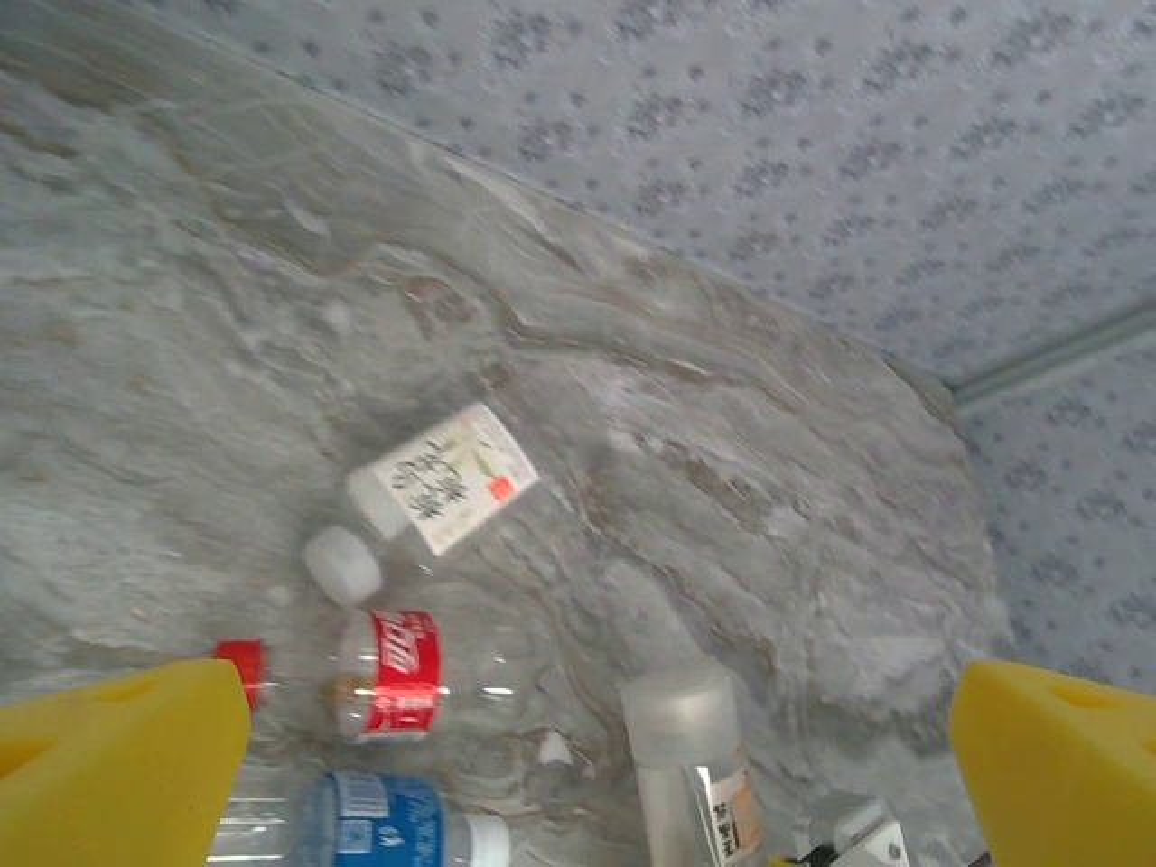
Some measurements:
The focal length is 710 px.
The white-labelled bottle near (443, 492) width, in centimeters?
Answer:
approx. 6 centimeters
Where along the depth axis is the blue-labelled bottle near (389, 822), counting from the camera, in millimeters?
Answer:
approx. 293 millimeters
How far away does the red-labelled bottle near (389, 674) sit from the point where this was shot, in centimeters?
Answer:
approx. 32 centimeters
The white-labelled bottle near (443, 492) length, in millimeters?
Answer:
approx. 91 millimeters
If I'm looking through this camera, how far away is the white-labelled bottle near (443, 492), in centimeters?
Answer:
approx. 37 centimeters
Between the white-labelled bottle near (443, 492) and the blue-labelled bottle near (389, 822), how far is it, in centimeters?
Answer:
approx. 15 centimeters
